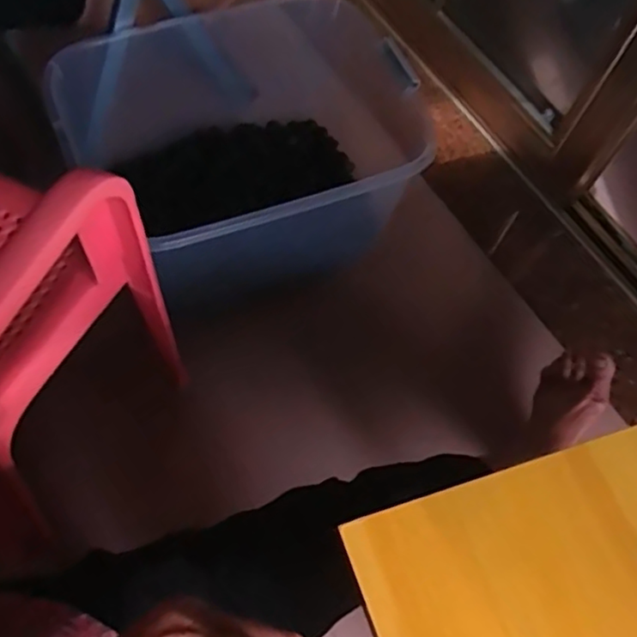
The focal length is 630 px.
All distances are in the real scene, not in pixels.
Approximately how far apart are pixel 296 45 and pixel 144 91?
24.4 centimetres

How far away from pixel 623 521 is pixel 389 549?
0.486 feet

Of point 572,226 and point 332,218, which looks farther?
point 572,226

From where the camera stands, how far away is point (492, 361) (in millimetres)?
1088

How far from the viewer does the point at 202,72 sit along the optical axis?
1.009 meters

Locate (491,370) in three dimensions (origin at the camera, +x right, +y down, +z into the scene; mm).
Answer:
(291, 90, 1084)

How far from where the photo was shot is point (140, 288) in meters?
0.679

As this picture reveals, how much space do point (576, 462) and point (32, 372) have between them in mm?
479

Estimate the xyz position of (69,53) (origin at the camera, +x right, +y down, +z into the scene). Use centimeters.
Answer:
(-33.2, -34.9, 86.0)

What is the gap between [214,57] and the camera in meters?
1.004

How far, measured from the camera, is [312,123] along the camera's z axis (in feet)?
3.636

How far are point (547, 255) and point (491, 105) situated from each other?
0.956 feet

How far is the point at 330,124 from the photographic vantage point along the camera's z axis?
1109 mm

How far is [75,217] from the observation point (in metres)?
0.452

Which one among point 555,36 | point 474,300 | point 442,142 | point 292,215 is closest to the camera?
point 292,215

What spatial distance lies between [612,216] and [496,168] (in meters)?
0.225

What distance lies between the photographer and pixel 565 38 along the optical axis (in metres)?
1.408

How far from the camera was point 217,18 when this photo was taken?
3.135 feet

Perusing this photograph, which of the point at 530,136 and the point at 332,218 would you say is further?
the point at 530,136

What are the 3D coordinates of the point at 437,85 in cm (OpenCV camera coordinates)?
(22.0, -43.1, 123.9)

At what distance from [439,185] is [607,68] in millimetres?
320

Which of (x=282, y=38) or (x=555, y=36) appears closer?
(x=282, y=38)

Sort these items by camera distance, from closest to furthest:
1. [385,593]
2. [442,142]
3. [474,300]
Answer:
[385,593] → [474,300] → [442,142]
